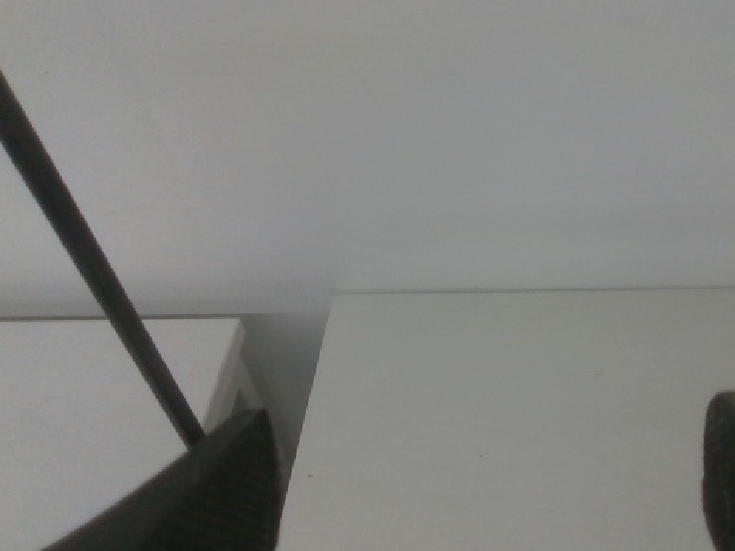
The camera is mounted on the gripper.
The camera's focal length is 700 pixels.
1. For the fingertips to meet the thin dark rod, what sideways, vertical and forward/back shift is required in inches? Answer in a sentence.
It needs 9in to the left, 1in up and 9in forward.
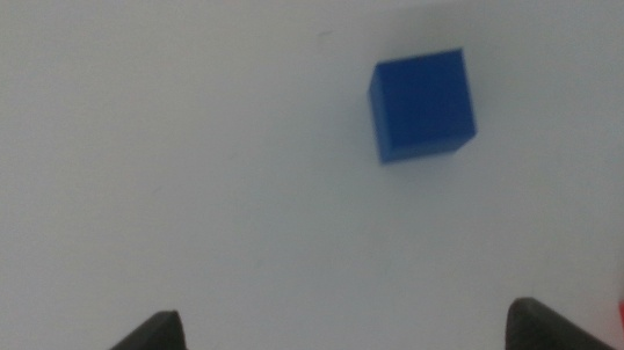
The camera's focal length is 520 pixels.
2. For the fingertips to meet the blue cube, what sideways, vertical and forward/back shift is required in inches? Answer in a sentence.
It needs 2in to the right, 1in up and 8in forward.
